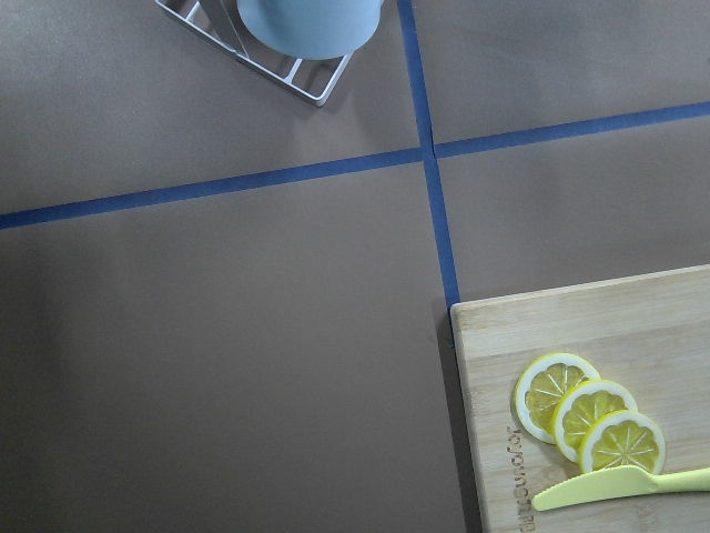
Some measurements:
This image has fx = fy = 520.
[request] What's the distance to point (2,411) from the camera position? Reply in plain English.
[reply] The picture puts point (2,411) at a depth of 13.8 inches.
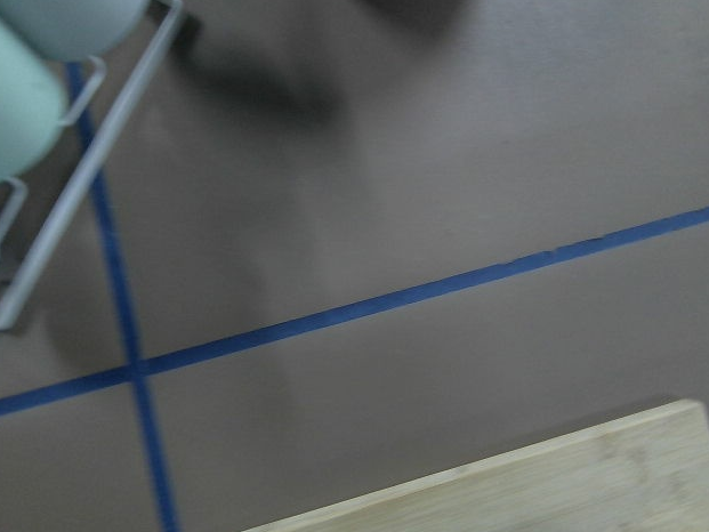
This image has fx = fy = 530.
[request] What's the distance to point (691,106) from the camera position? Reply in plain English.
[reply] The picture puts point (691,106) at a depth of 14.1 inches.
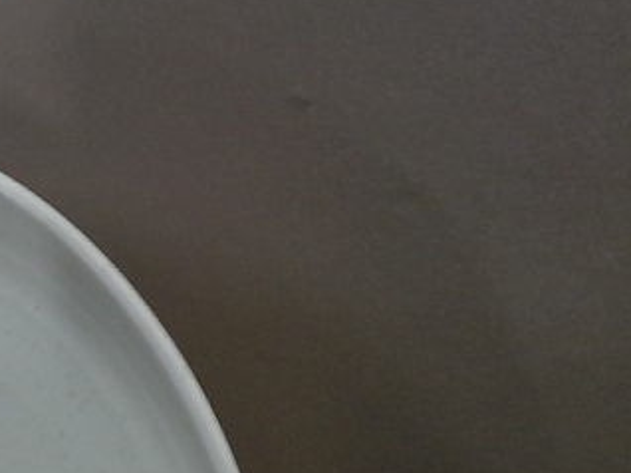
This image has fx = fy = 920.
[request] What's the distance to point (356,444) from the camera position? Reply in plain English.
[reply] The picture puts point (356,444) at a depth of 6.9 inches.
